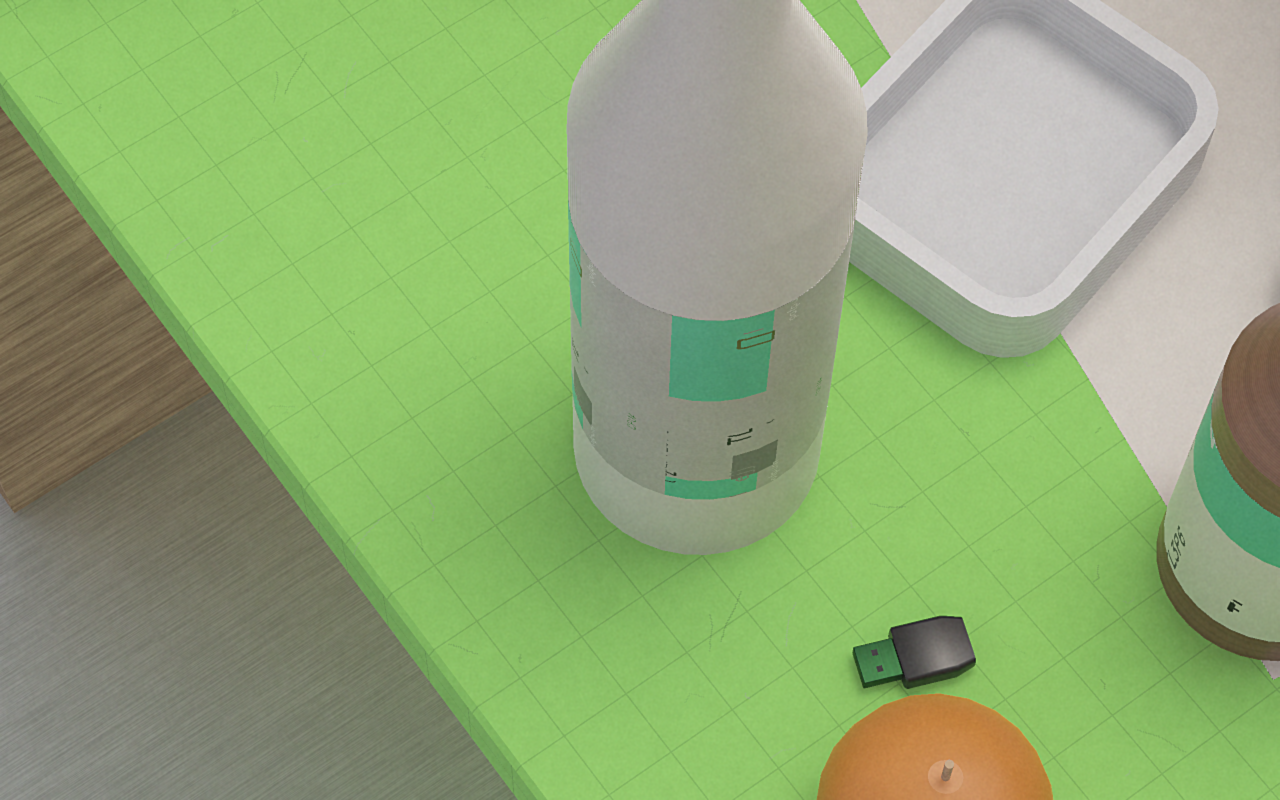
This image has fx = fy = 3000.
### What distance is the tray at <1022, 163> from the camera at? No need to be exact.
0.97 metres

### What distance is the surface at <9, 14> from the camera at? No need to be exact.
0.99 metres

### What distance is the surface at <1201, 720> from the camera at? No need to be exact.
0.88 metres

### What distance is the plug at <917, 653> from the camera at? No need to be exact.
0.89 metres

